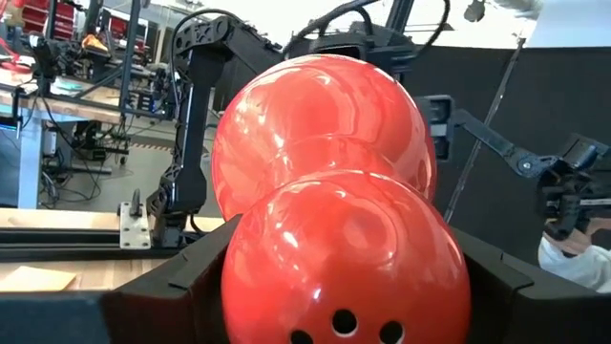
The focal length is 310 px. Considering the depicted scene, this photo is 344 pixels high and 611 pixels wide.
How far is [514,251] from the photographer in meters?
1.788

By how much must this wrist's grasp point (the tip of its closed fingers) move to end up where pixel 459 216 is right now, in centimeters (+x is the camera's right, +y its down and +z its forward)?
(104.3, 27.3, 201.7)

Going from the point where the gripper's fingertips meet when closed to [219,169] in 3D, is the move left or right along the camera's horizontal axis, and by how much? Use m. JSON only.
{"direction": "left", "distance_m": 0.043}

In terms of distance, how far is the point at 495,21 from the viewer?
3.346 meters

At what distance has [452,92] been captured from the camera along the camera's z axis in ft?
7.051

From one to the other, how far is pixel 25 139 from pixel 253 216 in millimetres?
2256

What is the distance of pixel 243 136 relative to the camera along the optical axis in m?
0.110

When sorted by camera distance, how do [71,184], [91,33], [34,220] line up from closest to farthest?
[34,220] → [71,184] → [91,33]

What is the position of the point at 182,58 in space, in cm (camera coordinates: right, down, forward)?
(-20.5, -19.0, 50.6)

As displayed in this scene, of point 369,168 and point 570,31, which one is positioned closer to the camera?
point 369,168

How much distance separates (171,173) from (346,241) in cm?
54.9

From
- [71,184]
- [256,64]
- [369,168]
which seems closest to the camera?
[369,168]

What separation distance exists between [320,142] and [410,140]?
1.29 inches

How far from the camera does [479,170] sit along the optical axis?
199.2 centimetres

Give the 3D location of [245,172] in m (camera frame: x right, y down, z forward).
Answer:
(-0.022, -0.001, 0.109)

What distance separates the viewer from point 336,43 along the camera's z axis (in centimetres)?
26.2

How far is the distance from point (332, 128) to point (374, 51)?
240mm

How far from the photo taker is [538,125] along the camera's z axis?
1.649m

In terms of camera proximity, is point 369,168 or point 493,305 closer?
point 493,305

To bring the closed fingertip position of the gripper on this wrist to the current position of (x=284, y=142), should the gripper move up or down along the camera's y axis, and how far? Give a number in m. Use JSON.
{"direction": "up", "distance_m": 0.029}

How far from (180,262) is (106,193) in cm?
286.9

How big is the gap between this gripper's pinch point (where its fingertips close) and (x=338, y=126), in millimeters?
36

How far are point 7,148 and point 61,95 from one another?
45.9 cm

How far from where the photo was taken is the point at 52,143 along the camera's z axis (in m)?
1.879

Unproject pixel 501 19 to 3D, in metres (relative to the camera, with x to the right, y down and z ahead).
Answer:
(2.106, -1.675, 3.310)

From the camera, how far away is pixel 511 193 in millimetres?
1816

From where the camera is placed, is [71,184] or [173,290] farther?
[71,184]
